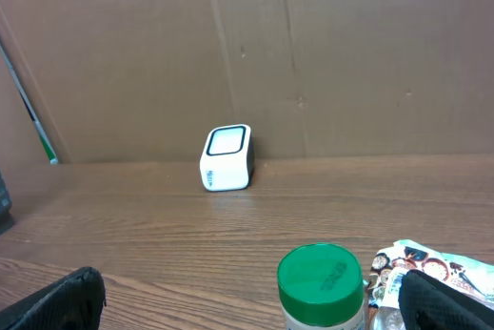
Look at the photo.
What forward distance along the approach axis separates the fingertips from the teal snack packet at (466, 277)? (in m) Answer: 0.12 m or so.
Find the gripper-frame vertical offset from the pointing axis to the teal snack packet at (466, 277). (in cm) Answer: The gripper should go 11 cm down.
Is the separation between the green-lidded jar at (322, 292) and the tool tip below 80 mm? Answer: no
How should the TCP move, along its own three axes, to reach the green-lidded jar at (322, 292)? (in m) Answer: Shift 0.05 m to the right, 0.10 m down and 0.09 m forward.
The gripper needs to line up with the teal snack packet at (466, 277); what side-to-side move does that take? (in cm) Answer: Close to 17 cm to the right.
